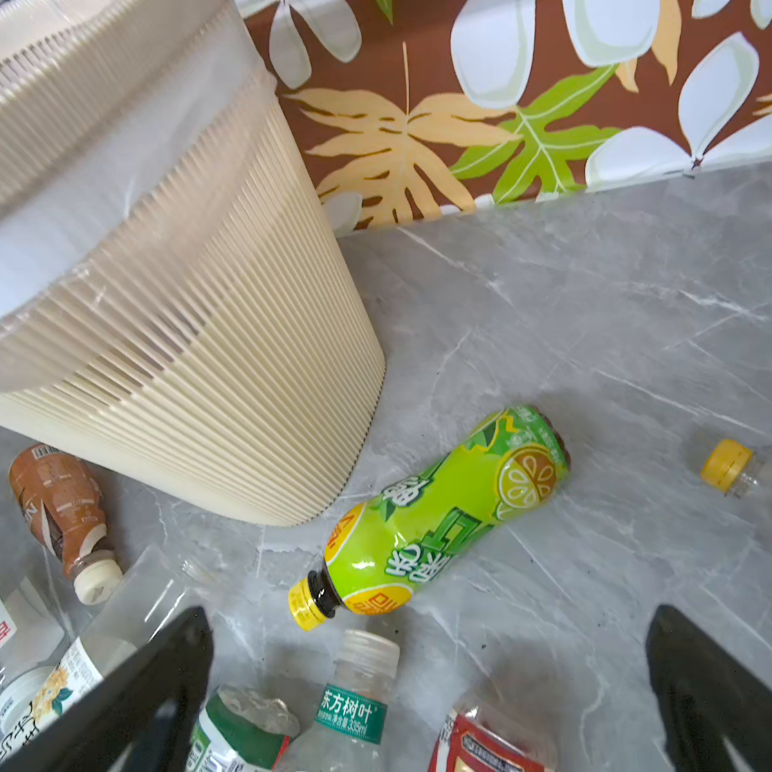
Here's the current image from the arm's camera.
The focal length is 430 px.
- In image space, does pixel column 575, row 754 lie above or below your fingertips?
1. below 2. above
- 1
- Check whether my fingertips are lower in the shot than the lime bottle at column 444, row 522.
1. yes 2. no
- 1
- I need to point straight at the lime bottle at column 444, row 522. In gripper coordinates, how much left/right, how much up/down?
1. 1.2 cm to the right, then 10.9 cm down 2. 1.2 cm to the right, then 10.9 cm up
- 1
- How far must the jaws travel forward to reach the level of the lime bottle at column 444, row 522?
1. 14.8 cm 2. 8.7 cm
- 1
